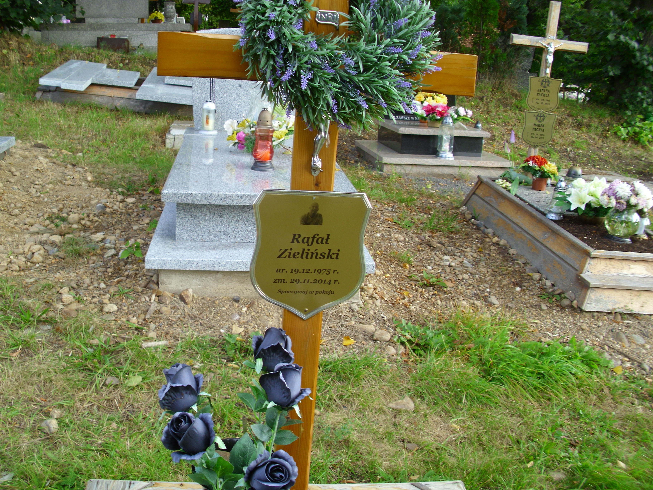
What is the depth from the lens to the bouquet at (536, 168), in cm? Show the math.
Opposite edges: (524, 159), (555, 177)
Physical size across the line of sight ≈ 26.3 cm
Apparent size = √((555 - 524)² + (177 - 159)²) = 36 px
Focal length ≈ 660 px
Distance = focal length · physical size / apparent size = 660 · 26.3 / 36 = 482.2 cm
